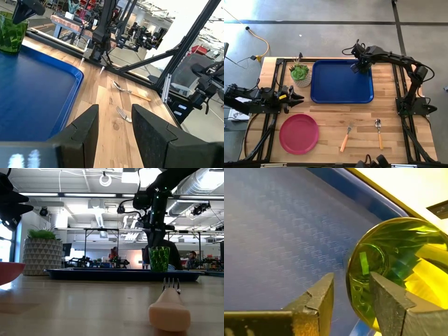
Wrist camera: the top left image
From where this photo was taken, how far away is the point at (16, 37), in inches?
Maybe 17.9 in.
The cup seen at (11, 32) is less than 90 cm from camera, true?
Yes
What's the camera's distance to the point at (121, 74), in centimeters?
Its depth is about 78.2 cm.
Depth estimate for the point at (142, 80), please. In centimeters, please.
The depth is 84.3 cm.
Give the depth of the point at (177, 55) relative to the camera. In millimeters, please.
Looks like 746 mm.
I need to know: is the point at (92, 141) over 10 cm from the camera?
No
